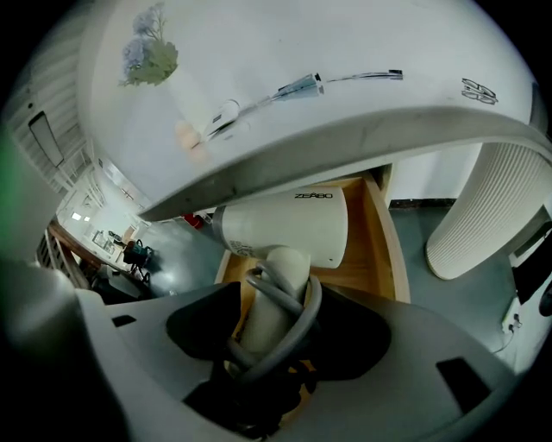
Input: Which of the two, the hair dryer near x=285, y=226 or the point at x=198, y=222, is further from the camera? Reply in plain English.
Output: Seen from the camera, of the hair dryer near x=285, y=226 and the point at x=198, y=222 the further one is the point at x=198, y=222.
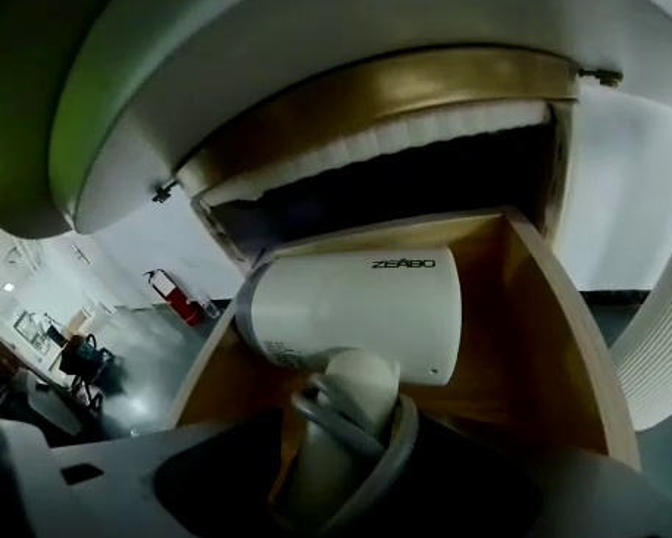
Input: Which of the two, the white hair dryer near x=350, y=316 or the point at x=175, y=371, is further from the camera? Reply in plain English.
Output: Seen from the camera, of the white hair dryer near x=350, y=316 and the point at x=175, y=371 the further one is the point at x=175, y=371.
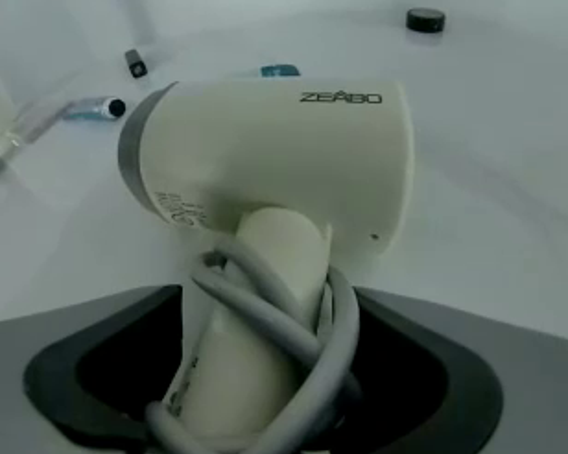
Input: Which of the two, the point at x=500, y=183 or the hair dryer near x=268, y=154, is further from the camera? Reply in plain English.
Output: Seen from the camera, of the point at x=500, y=183 and the hair dryer near x=268, y=154 the further one is the point at x=500, y=183.
